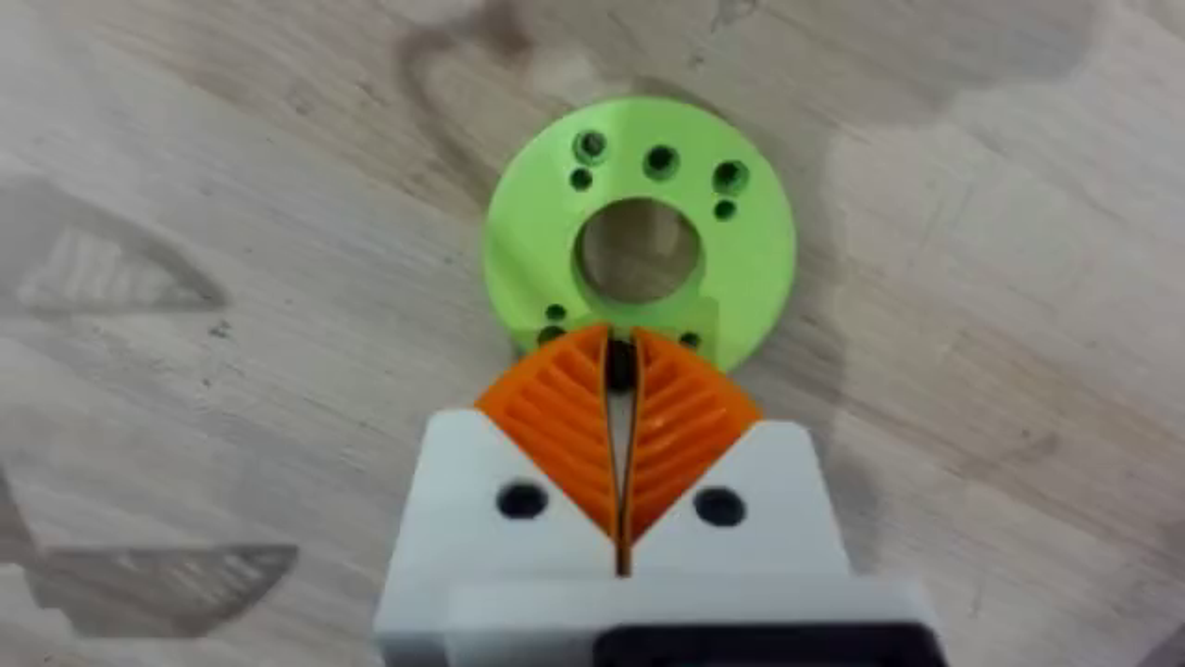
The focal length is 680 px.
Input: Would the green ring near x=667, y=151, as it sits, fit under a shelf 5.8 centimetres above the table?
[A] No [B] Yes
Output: [B]
